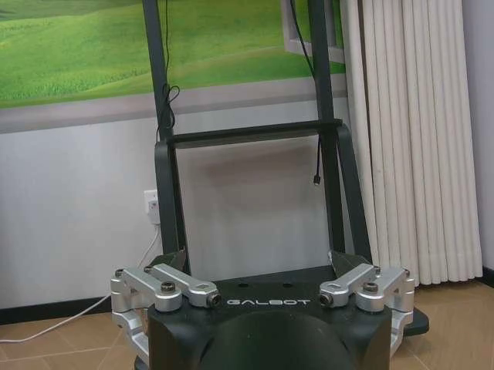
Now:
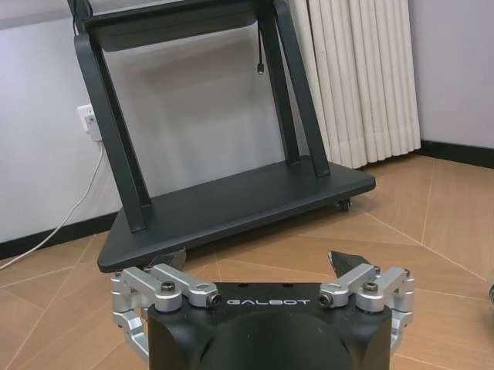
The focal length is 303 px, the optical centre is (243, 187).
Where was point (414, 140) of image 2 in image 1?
[475, 267]
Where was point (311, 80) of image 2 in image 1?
[366, 195]
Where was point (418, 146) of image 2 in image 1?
[480, 274]
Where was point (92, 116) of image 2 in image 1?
[155, 202]
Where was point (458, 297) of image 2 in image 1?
out of view
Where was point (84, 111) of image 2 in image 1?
[149, 195]
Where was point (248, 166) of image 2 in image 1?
[293, 265]
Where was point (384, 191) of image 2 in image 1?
[437, 327]
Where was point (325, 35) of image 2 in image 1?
[384, 156]
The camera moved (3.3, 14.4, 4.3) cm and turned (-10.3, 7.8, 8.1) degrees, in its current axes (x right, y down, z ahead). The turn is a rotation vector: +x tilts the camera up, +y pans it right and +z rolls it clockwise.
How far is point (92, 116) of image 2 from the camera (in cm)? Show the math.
In image 1: (155, 202)
Lens distortion: small
With the camera's turn undone = (155, 202) rotated by (10.3, -7.8, -8.1) degrees = (107, 163)
Parallax in y = 163 - 116 = 47 px
Pixels from centre = 163 - 187 = -24 px
Depth = (focal length × move down - pixels from centre × move ahead) / parallax = (303 × 14.4 - (-24) × 4.3) / 47 = (4363.2 - (-103.2)) / 47 = 4466.4 / 47 = 95.0 cm
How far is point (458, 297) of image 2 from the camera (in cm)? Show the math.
In image 1: out of view, so can't triangulate
Depth by eye ≈ 44.8 cm
